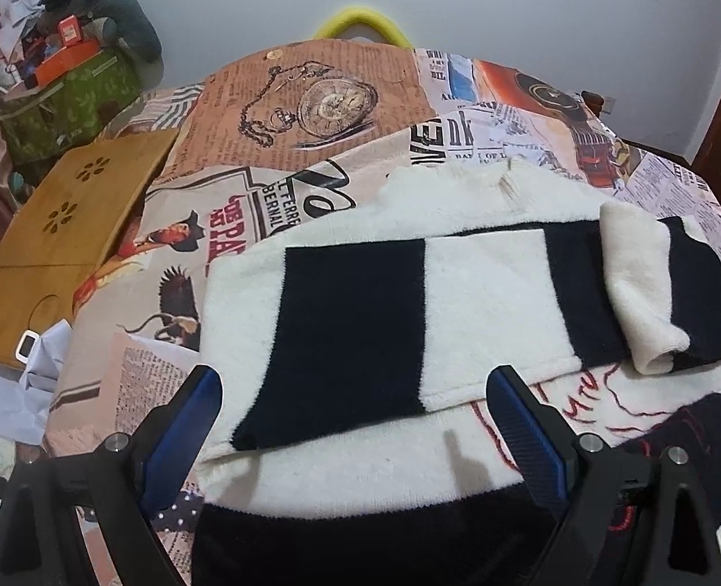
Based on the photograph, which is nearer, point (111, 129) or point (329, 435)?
point (329, 435)

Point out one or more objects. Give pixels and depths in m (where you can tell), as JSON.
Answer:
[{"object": "wooden lap tray", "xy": [62, 243], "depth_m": 0.383}, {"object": "bed", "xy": [249, 226], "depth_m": 0.340}, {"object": "cluttered green bag", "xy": [67, 101]}]

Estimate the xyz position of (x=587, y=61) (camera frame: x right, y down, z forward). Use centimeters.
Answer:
(107.9, -105.8, 110.4)

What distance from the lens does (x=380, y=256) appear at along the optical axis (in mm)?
254

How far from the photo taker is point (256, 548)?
12.6cm

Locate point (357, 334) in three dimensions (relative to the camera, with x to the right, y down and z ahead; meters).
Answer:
(-0.002, 0.026, 0.218)

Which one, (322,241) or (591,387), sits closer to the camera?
(591,387)

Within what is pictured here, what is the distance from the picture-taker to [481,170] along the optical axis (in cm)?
30.7

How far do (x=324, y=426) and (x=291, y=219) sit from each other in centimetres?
22.8

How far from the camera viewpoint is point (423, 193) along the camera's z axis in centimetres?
29.5

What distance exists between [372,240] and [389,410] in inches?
5.34

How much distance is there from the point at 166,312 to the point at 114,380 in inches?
2.81

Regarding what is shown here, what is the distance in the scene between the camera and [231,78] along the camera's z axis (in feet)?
1.74

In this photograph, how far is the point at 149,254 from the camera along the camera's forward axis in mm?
291

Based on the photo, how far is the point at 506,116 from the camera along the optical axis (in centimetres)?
39.7

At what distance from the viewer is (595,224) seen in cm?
25.0

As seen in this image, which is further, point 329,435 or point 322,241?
point 322,241

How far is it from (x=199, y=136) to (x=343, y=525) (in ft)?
1.77
